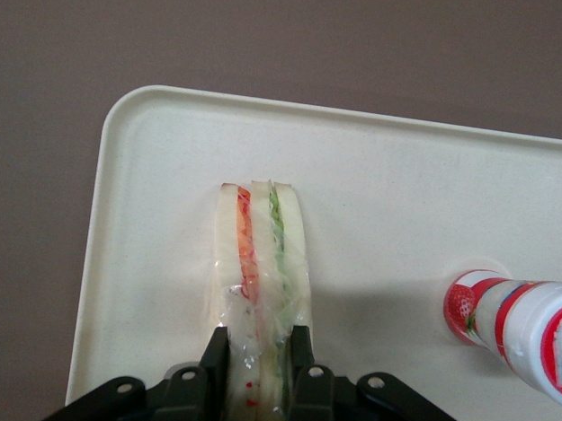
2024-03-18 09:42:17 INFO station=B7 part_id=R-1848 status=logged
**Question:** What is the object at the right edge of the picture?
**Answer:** It is a small white bottle with red markings and a picture of a strawberry.

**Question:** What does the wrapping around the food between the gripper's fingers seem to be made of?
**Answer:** The wrapping seems to be made of clear plastic film.

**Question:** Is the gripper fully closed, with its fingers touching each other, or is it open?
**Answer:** The gripper is open, with its two fingers apart.

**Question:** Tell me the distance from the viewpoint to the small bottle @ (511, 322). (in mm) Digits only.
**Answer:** 164

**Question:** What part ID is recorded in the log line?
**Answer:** R-1848

